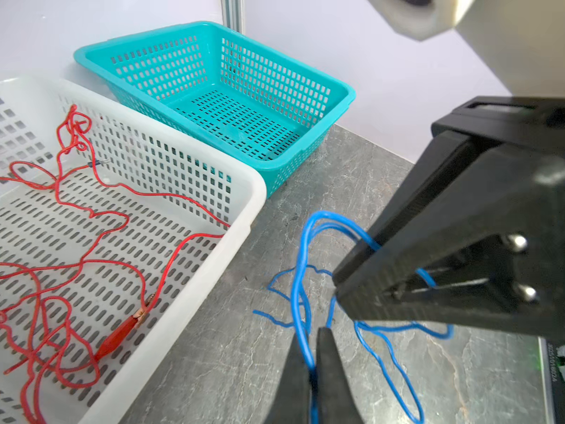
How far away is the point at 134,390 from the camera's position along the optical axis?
14.7 centimetres

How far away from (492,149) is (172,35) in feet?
1.751

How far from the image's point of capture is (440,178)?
87mm

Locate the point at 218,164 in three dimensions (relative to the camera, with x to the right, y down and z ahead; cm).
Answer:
(-6.7, -4.8, 26.4)

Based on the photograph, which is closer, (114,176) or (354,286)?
(354,286)

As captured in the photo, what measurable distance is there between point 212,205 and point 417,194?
25.1cm

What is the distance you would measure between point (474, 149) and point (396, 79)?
46.0cm

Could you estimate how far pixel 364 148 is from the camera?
47.3 centimetres

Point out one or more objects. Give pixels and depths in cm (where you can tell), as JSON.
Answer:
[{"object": "teal basket", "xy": [346, 92], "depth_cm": 39.3}, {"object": "blue cable", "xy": [295, 294]}]

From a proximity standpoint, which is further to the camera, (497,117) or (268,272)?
(268,272)

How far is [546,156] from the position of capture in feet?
0.177

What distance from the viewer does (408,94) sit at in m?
0.453

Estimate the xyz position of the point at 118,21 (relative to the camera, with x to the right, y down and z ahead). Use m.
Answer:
(-0.265, -0.291, 0.417)

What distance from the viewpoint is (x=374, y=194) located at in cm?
40.0

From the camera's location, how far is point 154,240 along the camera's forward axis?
31.2 centimetres

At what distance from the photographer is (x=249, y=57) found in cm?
47.2

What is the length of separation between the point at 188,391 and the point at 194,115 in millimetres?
413

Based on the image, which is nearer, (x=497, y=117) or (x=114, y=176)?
(x=497, y=117)
